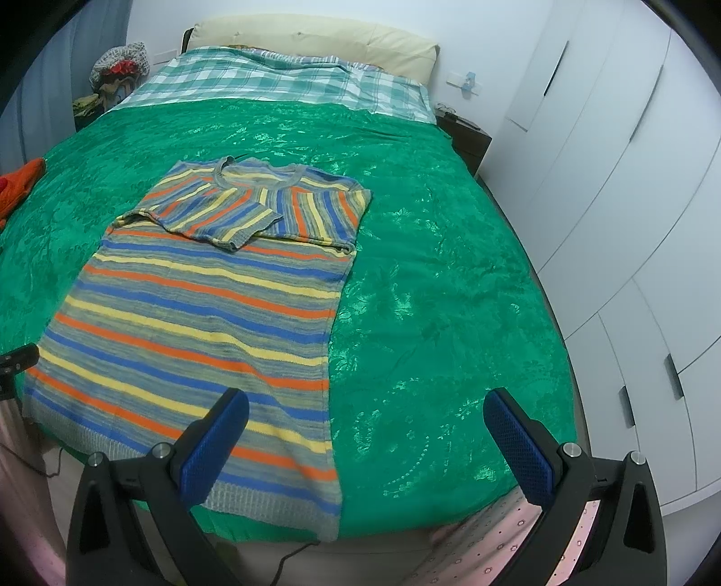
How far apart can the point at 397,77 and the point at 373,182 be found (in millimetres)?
1334

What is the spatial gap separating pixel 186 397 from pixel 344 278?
21.8 centimetres

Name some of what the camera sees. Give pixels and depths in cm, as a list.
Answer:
- dark bedside table (468,139): 142.6 cm
- green-and-white checked blanket (270,85): 99.4 cm

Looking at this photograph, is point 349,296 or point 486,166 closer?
point 349,296

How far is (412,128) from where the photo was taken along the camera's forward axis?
2.937ft

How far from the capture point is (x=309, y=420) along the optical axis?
0.729 feet

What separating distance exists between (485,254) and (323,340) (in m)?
0.300

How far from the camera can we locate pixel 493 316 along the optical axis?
343mm

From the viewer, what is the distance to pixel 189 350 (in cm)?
22.9

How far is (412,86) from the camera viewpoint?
1212 millimetres

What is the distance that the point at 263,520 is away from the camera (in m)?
0.163

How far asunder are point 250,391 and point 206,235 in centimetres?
21.9

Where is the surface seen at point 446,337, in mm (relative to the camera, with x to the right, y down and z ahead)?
(94, 31, 307)

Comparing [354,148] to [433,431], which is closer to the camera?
[433,431]

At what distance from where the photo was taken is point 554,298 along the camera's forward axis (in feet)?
3.519

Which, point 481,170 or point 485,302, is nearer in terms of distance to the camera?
point 485,302

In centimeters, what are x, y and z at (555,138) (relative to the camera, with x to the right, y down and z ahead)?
(105.8, -95.1, 103.7)

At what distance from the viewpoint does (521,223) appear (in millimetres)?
1368
